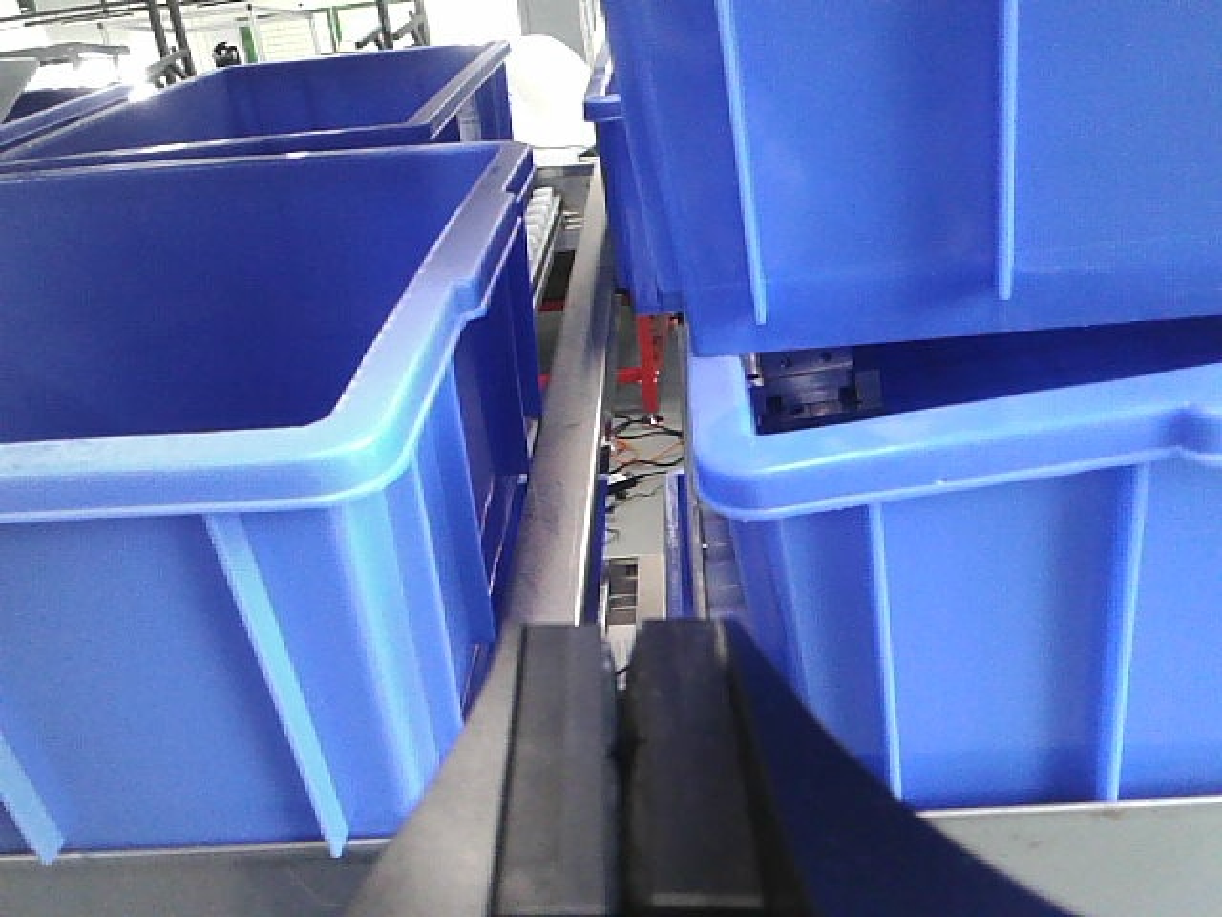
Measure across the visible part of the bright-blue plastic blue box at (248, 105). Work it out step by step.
True size ≈ 39.5 cm
Opposite edges: (94, 114), (507, 90)
Size in the image = √((507 − 94)² + (114 − 90)²) = 414 px
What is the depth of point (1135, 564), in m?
0.265
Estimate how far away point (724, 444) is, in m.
0.261
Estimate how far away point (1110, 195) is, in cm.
27.9
